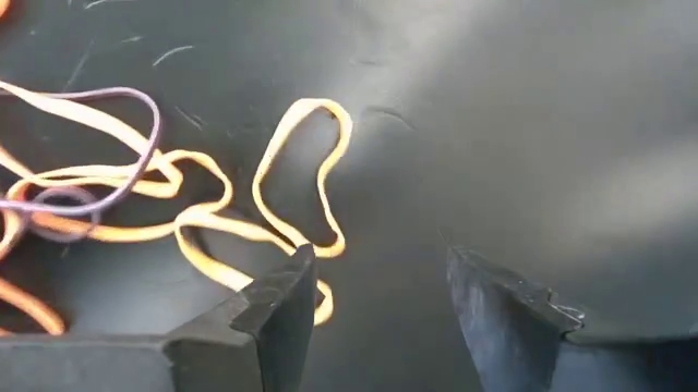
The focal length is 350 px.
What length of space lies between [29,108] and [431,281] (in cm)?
18.4

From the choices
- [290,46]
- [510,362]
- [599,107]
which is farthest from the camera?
[599,107]

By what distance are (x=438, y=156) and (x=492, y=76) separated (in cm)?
4.5

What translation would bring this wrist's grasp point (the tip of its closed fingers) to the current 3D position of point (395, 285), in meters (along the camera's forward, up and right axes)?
(0.068, -0.024, 0.012)

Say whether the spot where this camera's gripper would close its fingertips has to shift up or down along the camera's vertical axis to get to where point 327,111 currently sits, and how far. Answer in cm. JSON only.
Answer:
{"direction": "up", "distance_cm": 5.7}

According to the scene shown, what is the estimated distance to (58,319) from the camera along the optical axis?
14.4 centimetres

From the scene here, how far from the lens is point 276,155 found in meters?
0.15

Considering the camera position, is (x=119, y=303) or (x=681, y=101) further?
(x=681, y=101)

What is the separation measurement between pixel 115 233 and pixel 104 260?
1.3 centimetres

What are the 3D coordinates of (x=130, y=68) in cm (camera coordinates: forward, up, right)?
(13.2, 5.0, -8.4)

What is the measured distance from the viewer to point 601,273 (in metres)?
0.21

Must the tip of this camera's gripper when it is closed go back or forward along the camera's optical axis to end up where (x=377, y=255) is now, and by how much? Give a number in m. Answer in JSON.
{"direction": "forward", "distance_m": 0.063}

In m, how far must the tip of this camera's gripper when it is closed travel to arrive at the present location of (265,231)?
0.07

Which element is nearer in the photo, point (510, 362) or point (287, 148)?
point (510, 362)

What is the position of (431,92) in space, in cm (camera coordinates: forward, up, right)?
(16.1, 4.9, 3.6)

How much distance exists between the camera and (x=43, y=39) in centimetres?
12.4

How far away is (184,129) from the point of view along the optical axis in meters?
0.14

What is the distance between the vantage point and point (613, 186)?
0.647ft

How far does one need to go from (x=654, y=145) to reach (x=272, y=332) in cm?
23.6

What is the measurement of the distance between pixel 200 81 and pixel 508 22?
0.459 feet

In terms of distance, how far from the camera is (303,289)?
84 millimetres

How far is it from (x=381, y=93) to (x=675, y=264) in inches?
8.72

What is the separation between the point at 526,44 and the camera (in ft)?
0.55

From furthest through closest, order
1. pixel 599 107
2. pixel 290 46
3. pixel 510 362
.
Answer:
1. pixel 599 107
2. pixel 290 46
3. pixel 510 362

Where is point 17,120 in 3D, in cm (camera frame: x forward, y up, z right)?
(12.7, 2.9, -12.2)

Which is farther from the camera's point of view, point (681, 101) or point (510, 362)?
point (681, 101)

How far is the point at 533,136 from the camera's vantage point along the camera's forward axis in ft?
0.59
